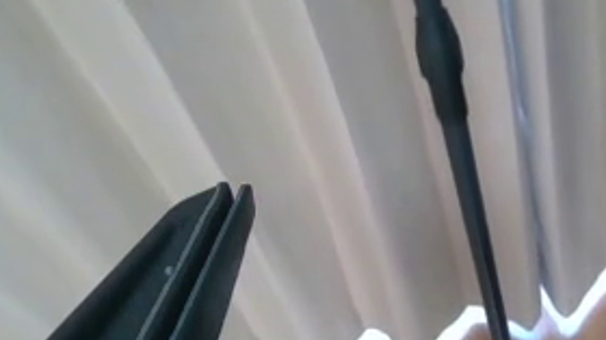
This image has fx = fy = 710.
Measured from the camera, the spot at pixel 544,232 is 99.3 cm away.
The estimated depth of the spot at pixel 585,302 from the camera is 117.2 cm.
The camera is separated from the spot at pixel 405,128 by 85.2 cm.
